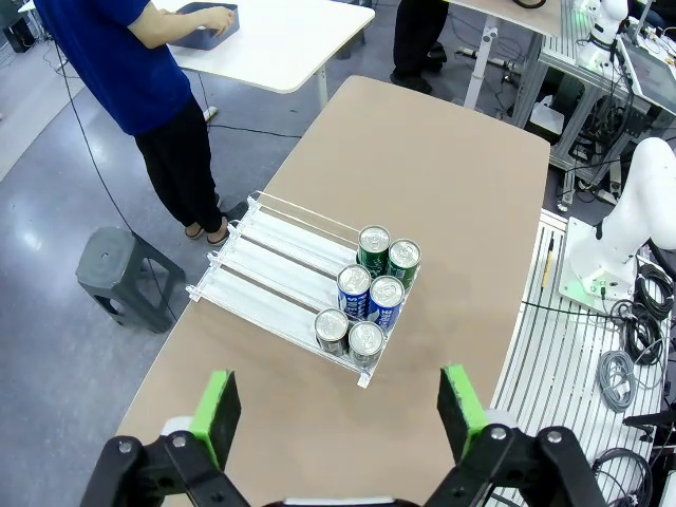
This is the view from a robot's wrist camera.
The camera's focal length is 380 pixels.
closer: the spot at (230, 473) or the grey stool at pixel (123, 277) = spot at (230, 473)
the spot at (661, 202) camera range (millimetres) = 522
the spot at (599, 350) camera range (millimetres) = 767
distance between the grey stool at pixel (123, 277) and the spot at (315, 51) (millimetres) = 1051
